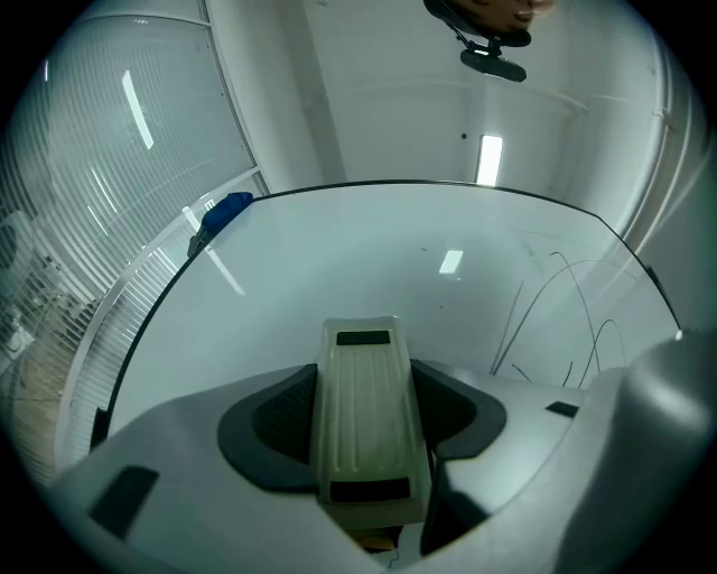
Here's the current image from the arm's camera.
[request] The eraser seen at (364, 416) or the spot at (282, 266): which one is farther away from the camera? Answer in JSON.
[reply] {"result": "spot at (282, 266)"}
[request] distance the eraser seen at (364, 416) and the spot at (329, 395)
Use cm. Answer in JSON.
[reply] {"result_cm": 2.1}
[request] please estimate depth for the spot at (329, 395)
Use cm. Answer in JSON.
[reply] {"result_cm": 7.8}
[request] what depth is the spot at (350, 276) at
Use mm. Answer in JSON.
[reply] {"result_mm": 175}
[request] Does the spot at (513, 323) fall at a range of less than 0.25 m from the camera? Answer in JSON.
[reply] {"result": true}
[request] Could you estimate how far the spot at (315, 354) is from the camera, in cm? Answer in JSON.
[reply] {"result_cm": 12.4}
